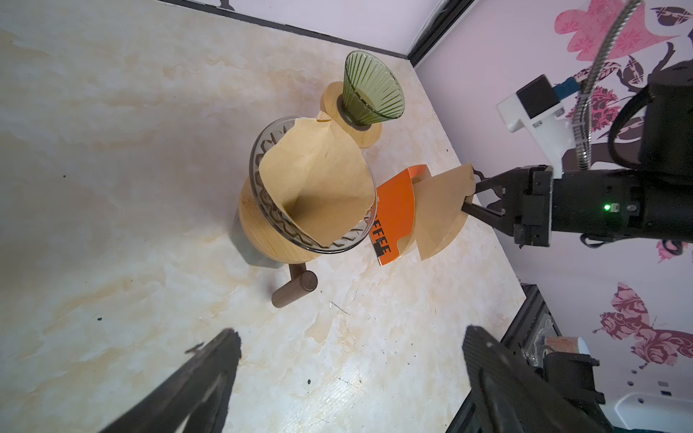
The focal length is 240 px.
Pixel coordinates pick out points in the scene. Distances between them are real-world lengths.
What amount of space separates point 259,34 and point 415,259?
18.85 inches

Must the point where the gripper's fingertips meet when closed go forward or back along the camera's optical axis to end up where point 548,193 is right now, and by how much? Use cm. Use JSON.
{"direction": "forward", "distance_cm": 11.9}

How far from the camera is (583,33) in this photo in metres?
0.509

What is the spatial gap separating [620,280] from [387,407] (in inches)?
24.15

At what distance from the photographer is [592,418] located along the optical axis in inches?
12.60

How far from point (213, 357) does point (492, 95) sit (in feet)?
2.600

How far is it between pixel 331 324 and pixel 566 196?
292mm

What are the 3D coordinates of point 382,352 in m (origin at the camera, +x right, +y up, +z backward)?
(0.046, -0.199, -0.349)

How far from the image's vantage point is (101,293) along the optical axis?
0.218 metres

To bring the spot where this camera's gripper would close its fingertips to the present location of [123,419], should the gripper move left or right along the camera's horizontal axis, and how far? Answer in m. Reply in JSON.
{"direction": "left", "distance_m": 0.051}

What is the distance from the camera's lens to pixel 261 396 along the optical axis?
25.5cm

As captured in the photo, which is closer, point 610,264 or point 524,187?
point 524,187

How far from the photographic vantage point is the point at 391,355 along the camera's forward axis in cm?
35.6

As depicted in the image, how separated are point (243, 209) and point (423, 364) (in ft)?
1.174

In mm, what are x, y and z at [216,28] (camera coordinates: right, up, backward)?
(-216, 266, -388)

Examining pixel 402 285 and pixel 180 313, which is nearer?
pixel 180 313

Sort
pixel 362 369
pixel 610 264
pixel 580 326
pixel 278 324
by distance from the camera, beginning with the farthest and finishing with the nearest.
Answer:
pixel 580 326 > pixel 610 264 > pixel 362 369 > pixel 278 324

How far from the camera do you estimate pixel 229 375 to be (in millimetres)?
88

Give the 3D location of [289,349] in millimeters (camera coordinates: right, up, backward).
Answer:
(-73, -159, -286)

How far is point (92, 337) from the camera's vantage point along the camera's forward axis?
0.206 meters

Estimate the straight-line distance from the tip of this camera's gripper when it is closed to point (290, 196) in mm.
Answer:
157

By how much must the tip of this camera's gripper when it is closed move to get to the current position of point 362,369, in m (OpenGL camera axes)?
(0.017, -0.155, -0.231)

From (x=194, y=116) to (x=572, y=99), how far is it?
0.433 metres

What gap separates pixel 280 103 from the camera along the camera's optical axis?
0.404 meters

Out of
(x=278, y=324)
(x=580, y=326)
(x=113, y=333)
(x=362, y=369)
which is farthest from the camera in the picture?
(x=580, y=326)

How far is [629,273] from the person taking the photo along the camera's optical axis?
0.533 m

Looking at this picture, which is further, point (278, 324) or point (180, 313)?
point (278, 324)
